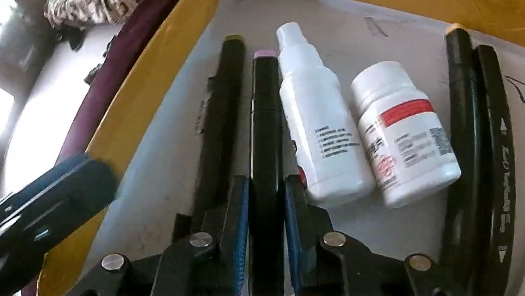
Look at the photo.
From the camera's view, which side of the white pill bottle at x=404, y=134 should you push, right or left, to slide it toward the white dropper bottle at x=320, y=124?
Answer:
right
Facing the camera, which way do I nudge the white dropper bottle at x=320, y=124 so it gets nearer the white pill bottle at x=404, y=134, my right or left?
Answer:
left
